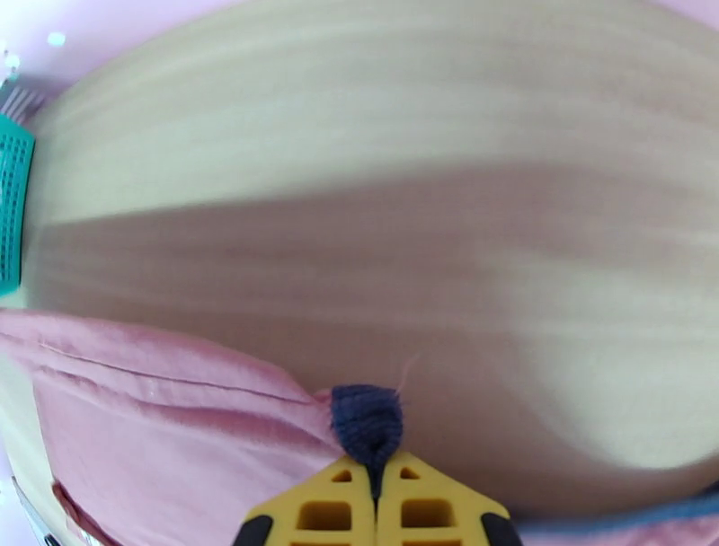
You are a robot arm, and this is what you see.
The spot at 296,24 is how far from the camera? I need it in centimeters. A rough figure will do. I'd say 18 cm.
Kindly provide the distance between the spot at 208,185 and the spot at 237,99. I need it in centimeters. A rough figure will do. Around 5 cm, point to point.
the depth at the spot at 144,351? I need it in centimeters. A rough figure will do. It's about 20 cm away.
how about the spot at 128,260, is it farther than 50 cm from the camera no
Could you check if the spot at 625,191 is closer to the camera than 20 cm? yes
